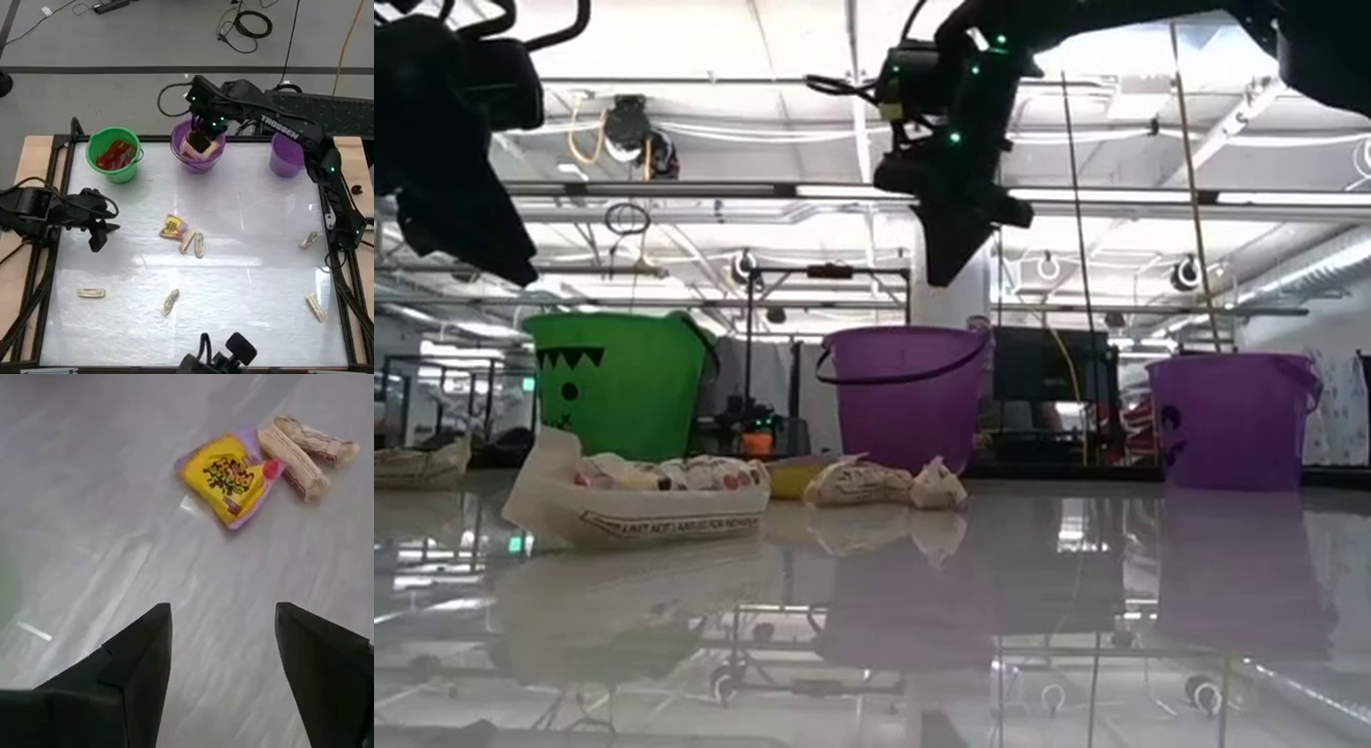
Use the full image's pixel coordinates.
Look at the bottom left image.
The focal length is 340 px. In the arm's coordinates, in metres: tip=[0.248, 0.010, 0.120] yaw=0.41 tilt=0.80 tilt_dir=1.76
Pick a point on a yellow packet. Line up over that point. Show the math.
Yellow packet: at (229, 476)
Going straight down, the gripper lands at: (167, 670)
Gap right in the image ≈ 0.043 m
Gap up in the image ≈ 0.150 m
Image right, in the arm's axes = (cos(yaw), sin(yaw)) = (cos(0.41), sin(0.41)) = (0.917, 0.399)
Image up, in the arm's axes = (-sin(yaw), cos(yaw)) = (-0.399, 0.917)
Move = gap right · image right + gap up · image up = 0.043 · (0.917, 0.399) + 0.150 · (-0.399, 0.917) = (-0.020, 0.155) m
Goal = tip + move = (0.248, 0.010) + (-0.020, 0.155) = (0.228, 0.165) m
Length of the move = √((-0.020)² + 0.155²) = 0.156 m
Lined up before moving (within 0.02 m)? 0.156 ≥ 0.02, so no
